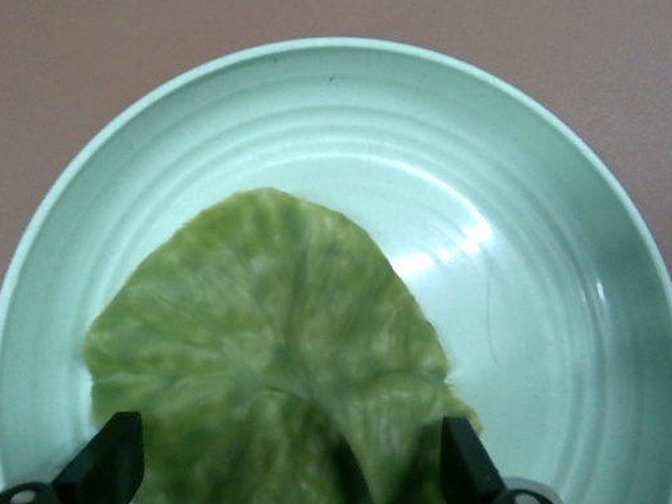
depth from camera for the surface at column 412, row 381 Roughly 0.154 m from the viewpoint.
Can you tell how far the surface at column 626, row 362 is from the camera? It's about 0.165 m away.
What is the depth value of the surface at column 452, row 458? Roughly 0.136 m.
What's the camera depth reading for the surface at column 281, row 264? It's 0.160 m away.
